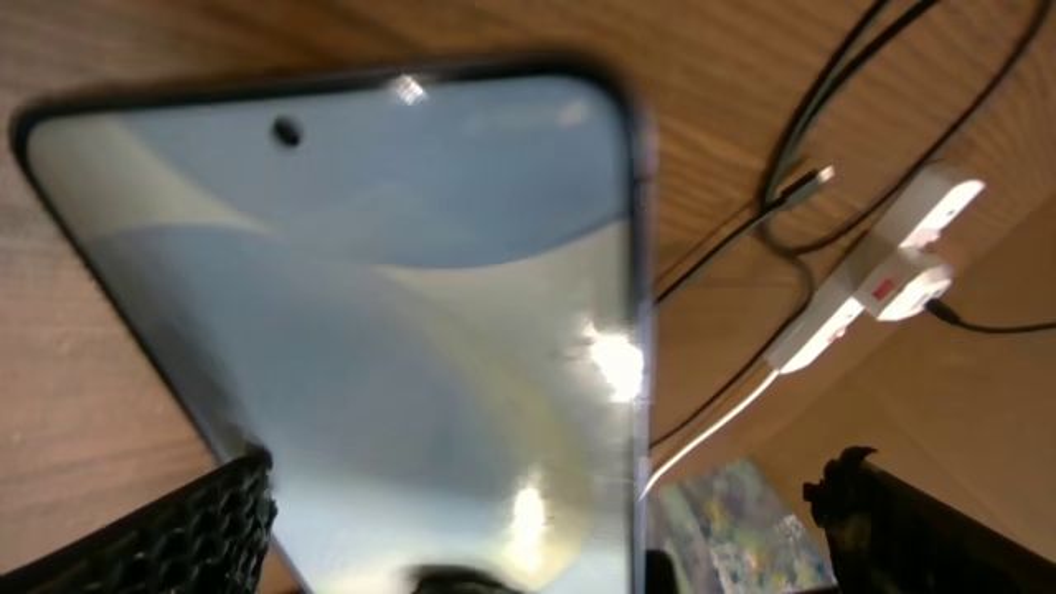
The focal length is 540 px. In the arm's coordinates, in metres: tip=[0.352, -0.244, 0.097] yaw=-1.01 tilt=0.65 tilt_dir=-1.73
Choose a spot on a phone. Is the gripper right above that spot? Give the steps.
Phone: pixel (357, 236)
Going straight down, the gripper lands at: (524, 487)
Error right in the image ≈ -0.013 m
Error up in the image ≈ 0.052 m
Image right, in the arm's axes = (cos(yaw), sin(yaw)) = (cos(-1.01), sin(-1.01)) = (0.532, -0.847)
Image up, in the arm's axes = (-sin(yaw), cos(yaw)) = (0.847, 0.532)
Move = error right * image right + error up * image up = -0.013 * (0.532, -0.847) + 0.052 * (0.847, 0.532) = (0.037, 0.039) m
Target = tip + move = (0.352, -0.244) + (0.037, 0.039) = (0.389, -0.205) m
Length of the move = sqrt(0.037^2 + 0.039^2) = 0.054 m
Lined up (within 0.02 m)? 0.054 >= 0.02, so no
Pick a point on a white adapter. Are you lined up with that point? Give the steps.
White adapter: pixel (888, 278)
Going straight down, the gripper lands at: (524, 487)
Error right in the image ≈ 0.339 m
Error up in the image ≈ -0.188 m (as if seen from straight overhead; perspective puts the point's pixel above the landing spot)
Image right, in the arm's axes = (cos(yaw), sin(yaw)) = (cos(-1.01), sin(-1.01)) = (0.532, -0.847)
Image up, in the arm's axes = (-sin(yaw), cos(yaw)) = (0.847, 0.532)
Move = error right * image right + error up * image up = 0.339 * (0.532, -0.847) + (-0.188) * (0.847, 0.532) = (0.021, -0.387) m
Target = tip + move = (0.352, -0.244) + (0.021, -0.387) = (0.373, -0.631) m
Length of the move = sqrt(0.021^2 + (-0.387)^2) = 0.388 m
Lined up (within 0.02 m)? 0.388 >= 0.02, so no
